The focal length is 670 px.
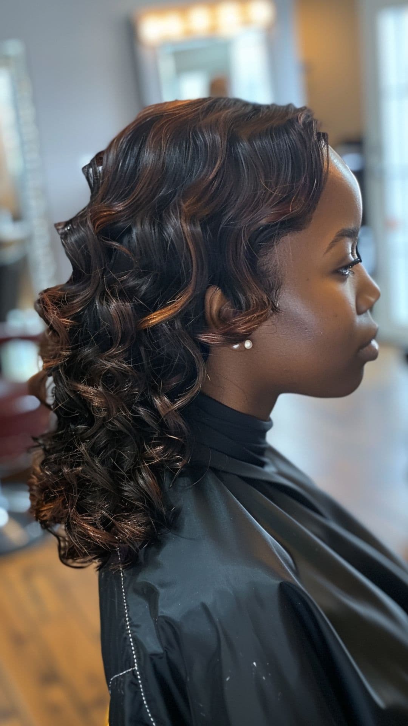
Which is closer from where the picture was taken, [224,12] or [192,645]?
[192,645]

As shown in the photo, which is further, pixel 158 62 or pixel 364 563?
pixel 158 62

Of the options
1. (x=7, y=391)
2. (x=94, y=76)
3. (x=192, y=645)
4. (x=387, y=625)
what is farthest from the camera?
(x=94, y=76)

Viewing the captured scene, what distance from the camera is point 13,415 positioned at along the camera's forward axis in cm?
228

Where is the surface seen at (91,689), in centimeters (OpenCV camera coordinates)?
(-29, 83, 171)

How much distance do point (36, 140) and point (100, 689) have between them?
8.84ft

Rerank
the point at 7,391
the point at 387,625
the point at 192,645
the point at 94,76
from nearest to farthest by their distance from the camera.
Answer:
1. the point at 192,645
2. the point at 387,625
3. the point at 7,391
4. the point at 94,76

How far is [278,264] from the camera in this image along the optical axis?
629 mm

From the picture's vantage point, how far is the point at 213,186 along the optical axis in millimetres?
600

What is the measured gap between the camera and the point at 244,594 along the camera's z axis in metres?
0.59

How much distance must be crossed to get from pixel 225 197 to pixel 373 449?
7.81ft

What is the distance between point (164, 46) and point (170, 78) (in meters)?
0.17

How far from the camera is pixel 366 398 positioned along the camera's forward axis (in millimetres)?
3416

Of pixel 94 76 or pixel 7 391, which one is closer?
pixel 7 391

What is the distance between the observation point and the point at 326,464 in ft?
8.93

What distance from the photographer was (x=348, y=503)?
2398 mm

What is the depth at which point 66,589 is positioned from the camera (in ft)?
7.16

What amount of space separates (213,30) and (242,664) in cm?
382

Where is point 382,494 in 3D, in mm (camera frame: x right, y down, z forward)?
(649, 479, 2447)

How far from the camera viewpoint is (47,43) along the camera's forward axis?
346 centimetres

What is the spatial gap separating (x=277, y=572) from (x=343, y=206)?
35cm

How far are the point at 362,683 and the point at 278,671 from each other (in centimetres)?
11

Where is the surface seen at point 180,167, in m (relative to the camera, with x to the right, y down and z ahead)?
(-0.02, -0.18, 0.61)
